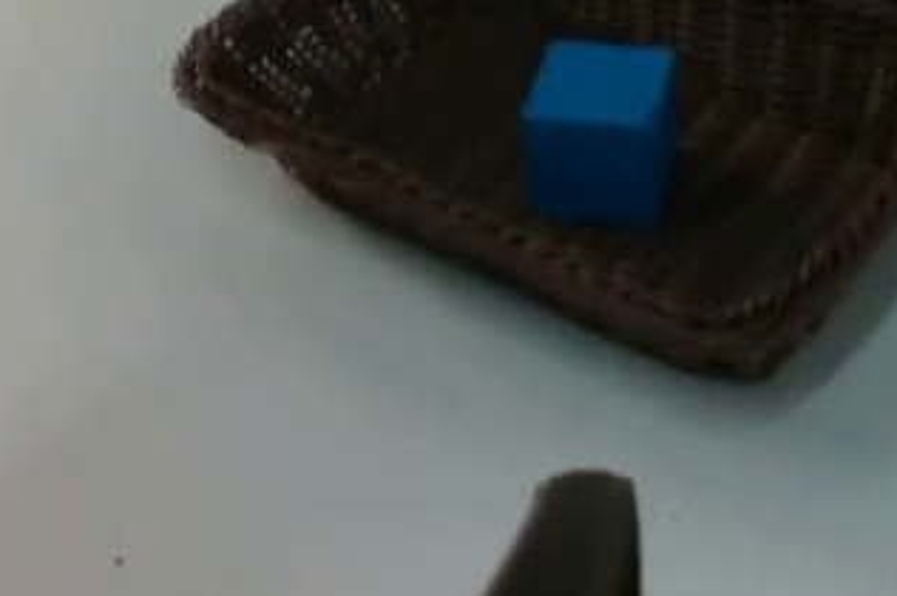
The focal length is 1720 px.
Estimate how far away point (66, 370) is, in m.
0.646
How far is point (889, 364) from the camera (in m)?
0.624
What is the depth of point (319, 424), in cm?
61.7
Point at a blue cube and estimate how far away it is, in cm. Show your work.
Pixel: (600, 117)
Endpoints: (593, 220), (606, 45)
Apparent size = sqrt((606 - 593)^2 + (220 - 45)^2) = 175 px
Actual size ≈ 6.9 cm
Distance from the camera = focal length * actual size / apparent size = 1720 * 6.9 / 175 = 67.8 cm
